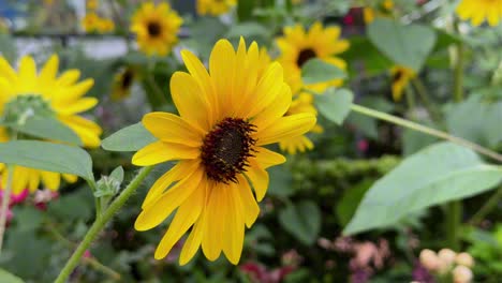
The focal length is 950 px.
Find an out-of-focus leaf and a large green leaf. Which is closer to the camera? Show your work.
Out-of-focus leaf: at (402, 42), depth ≈ 91.1 cm
Large green leaf: at (47, 130), depth ≈ 49.5 cm
Compare the depths: 49.5 < 91.1
Closer to the camera: large green leaf
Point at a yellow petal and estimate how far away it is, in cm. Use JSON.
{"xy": [182, 220], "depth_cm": 40.0}
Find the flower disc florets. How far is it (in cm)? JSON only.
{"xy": [227, 149], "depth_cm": 42.4}
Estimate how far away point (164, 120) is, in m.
0.379
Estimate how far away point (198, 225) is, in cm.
41.0
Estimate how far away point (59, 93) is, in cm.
61.2
